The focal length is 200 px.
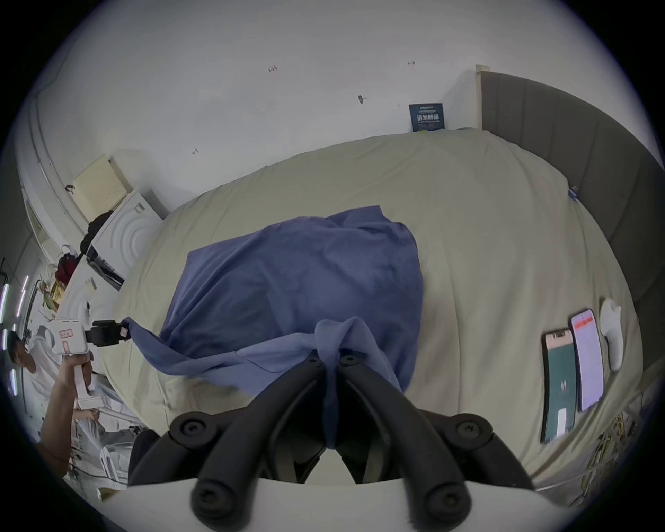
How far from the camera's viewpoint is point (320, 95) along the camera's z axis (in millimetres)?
681

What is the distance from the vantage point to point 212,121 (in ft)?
2.42

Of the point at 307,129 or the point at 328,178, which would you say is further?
the point at 307,129

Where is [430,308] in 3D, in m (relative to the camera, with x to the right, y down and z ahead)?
(0.139, 0.060, 0.253)

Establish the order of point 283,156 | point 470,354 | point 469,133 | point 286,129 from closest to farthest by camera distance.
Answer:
1. point 470,354
2. point 469,133
3. point 286,129
4. point 283,156

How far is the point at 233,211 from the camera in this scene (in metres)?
0.64

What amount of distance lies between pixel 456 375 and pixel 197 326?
0.46m

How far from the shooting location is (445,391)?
0.18m

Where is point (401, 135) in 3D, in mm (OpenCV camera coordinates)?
(295, -561, 694)

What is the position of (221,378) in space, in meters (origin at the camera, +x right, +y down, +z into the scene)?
(-0.174, 0.176, 0.244)

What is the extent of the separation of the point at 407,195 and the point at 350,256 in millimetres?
223

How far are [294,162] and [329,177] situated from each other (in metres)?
0.32

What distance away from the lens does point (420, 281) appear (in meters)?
0.27

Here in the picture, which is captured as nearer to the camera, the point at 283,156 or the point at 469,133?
the point at 469,133

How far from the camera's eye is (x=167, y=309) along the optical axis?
0.43 m

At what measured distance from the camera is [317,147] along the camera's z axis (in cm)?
89.2

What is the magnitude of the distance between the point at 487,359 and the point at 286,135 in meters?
1.11

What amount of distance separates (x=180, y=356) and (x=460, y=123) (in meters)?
1.35

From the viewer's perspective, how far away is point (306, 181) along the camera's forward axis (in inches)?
23.81

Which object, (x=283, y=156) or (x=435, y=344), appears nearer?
(x=435, y=344)

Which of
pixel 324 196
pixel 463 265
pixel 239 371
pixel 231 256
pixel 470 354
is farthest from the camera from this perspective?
pixel 324 196

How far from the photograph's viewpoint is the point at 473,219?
0.31m

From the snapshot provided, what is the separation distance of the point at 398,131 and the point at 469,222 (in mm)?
759
